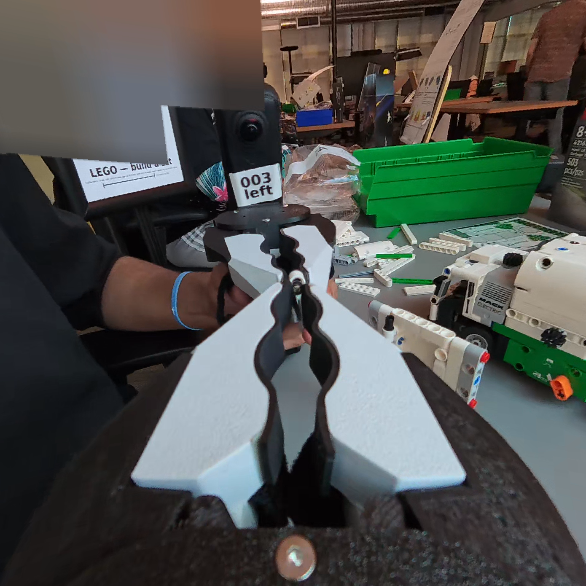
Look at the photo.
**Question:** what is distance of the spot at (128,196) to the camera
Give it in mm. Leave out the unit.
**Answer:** 573

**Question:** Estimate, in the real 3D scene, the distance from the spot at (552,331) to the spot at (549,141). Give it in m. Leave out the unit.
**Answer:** 4.112

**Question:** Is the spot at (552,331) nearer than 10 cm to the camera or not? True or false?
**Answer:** False

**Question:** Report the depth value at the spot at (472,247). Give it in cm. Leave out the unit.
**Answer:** 48.9

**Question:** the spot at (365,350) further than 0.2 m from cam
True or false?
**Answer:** False

